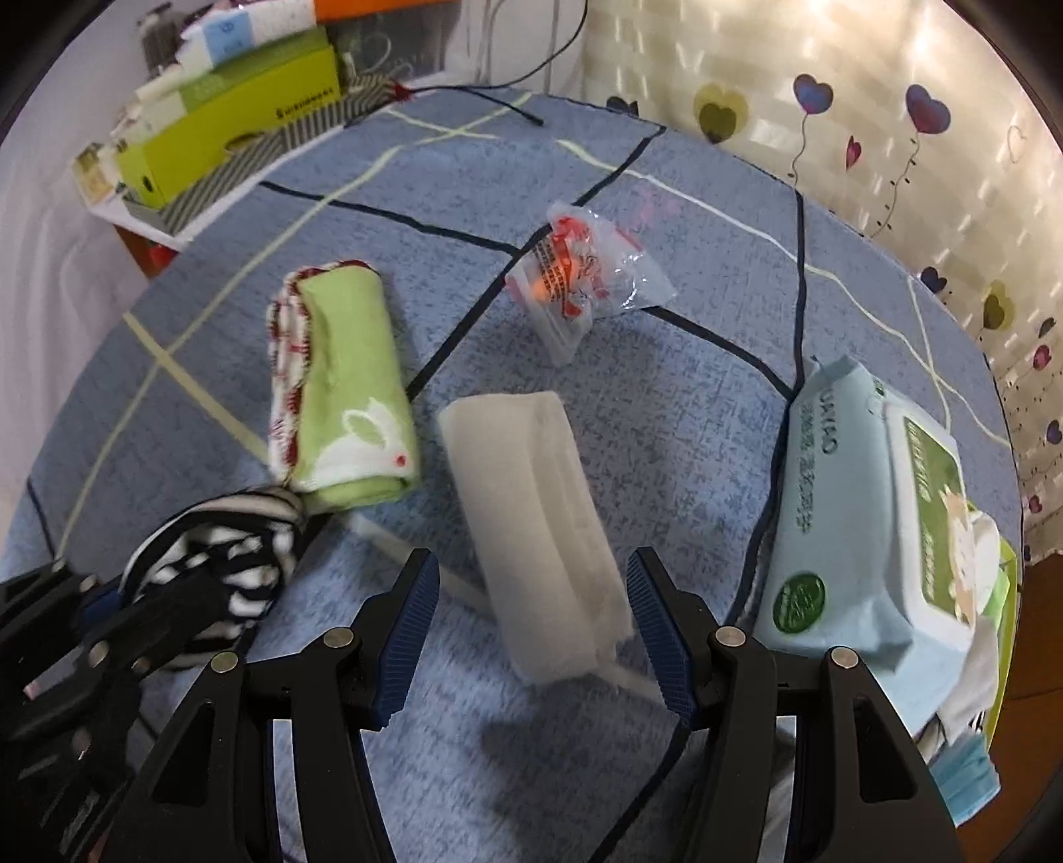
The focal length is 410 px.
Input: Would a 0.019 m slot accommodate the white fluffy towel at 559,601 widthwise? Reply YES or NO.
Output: NO
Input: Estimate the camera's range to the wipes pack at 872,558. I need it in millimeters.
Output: 94 mm
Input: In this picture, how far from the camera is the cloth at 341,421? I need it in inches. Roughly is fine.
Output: 5 in
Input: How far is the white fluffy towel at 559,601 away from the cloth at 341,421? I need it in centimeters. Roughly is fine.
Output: 9 cm
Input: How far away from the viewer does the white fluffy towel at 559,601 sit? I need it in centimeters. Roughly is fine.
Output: 13 cm
